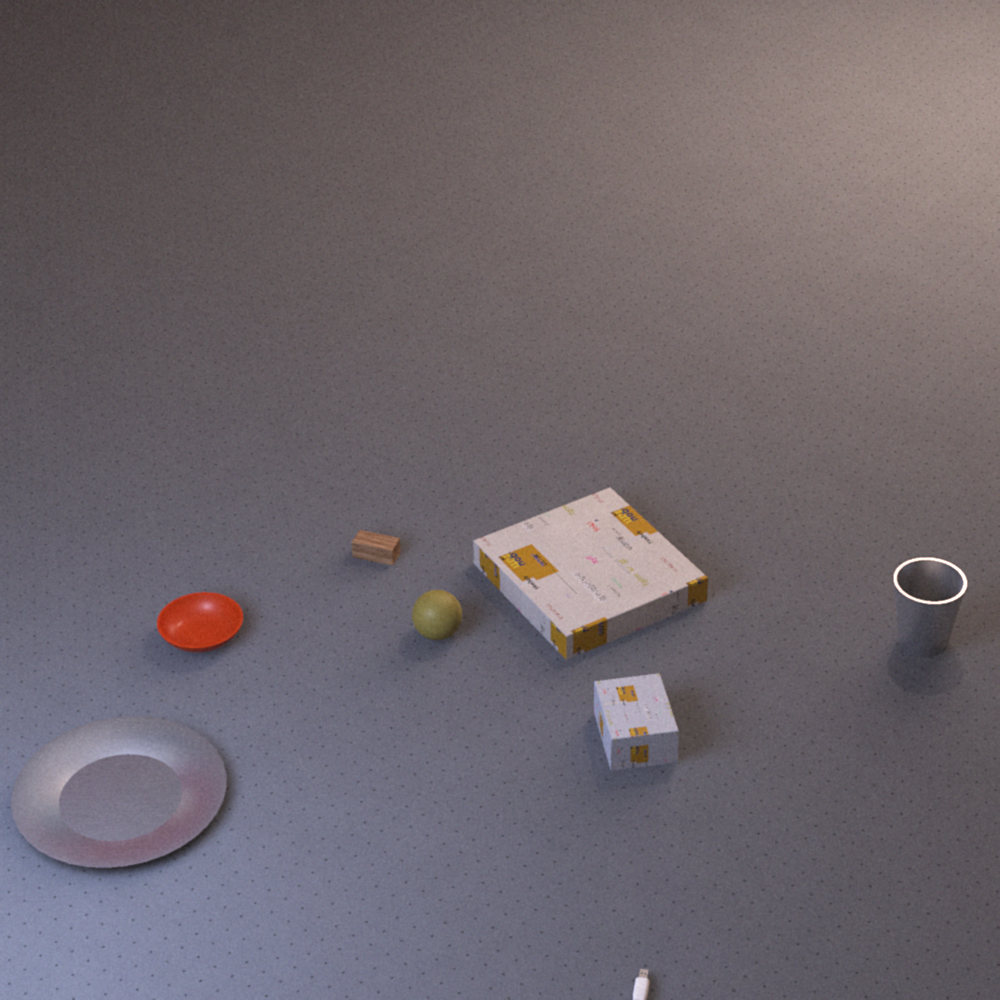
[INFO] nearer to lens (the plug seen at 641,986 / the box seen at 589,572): The plug.
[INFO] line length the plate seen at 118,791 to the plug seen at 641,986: 0.62 meters.
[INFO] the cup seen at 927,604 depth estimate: 2.61 meters.
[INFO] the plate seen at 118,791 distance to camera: 2.51 meters.
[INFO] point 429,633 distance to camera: 2.68 meters.
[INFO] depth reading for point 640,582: 2.73 meters.
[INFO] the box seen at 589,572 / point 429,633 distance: 0.21 meters.
